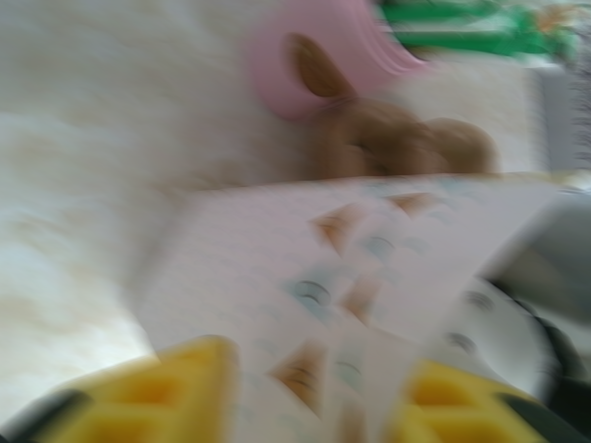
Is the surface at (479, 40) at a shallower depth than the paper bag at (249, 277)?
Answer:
No
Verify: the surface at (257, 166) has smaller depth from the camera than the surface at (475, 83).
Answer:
Yes
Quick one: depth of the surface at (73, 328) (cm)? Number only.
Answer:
26
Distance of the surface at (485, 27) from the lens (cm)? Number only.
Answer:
17
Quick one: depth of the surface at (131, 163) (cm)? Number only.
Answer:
28
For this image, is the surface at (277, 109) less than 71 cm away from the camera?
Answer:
Yes
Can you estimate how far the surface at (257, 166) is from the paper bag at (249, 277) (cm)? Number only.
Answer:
21
